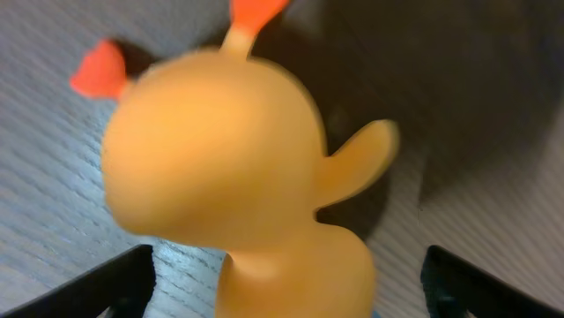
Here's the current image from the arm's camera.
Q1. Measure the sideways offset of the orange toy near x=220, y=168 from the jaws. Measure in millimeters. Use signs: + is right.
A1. -14

